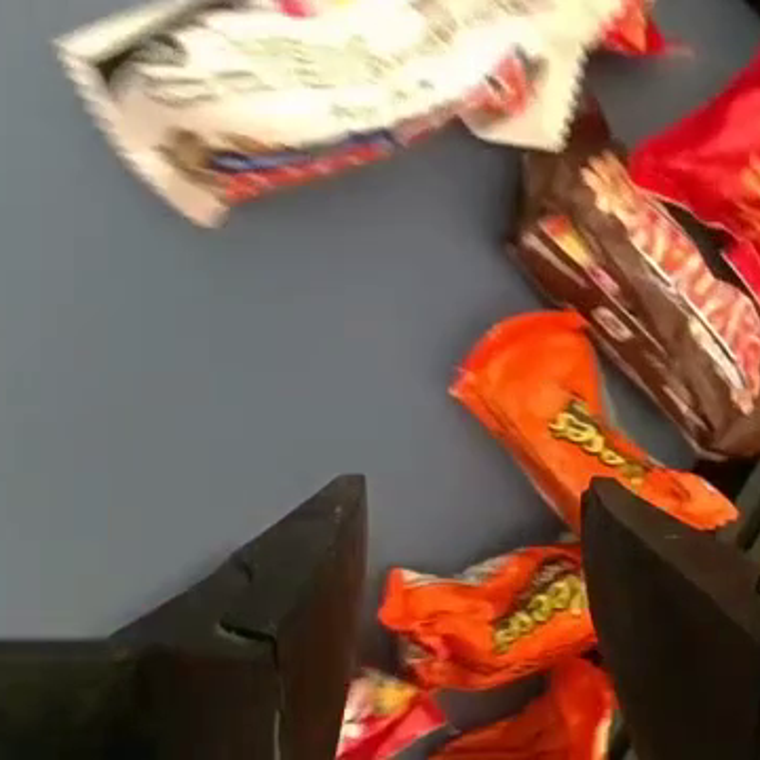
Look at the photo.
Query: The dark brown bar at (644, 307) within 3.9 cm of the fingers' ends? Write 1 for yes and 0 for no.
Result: 0
